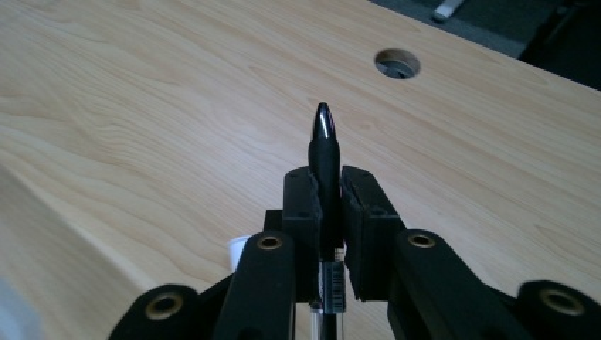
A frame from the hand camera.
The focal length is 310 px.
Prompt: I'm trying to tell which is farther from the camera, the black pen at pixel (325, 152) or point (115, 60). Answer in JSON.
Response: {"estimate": "point (115, 60)"}

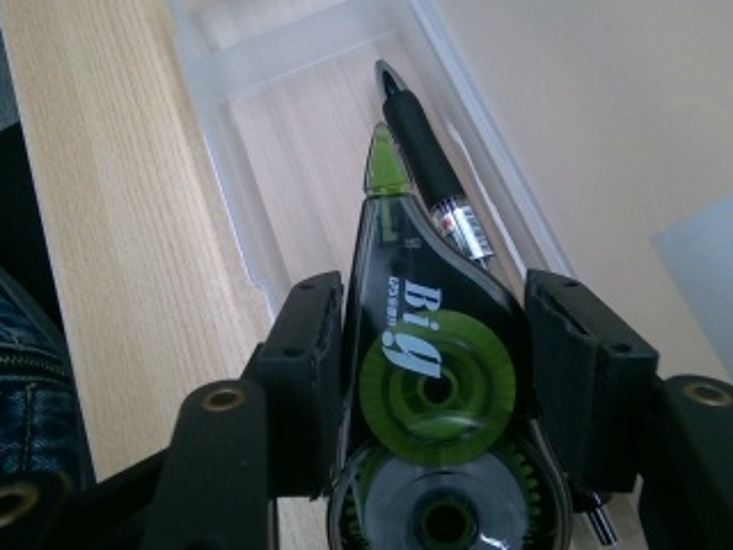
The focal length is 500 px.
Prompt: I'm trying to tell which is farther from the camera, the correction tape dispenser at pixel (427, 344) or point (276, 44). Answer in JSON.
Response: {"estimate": "point (276, 44)"}

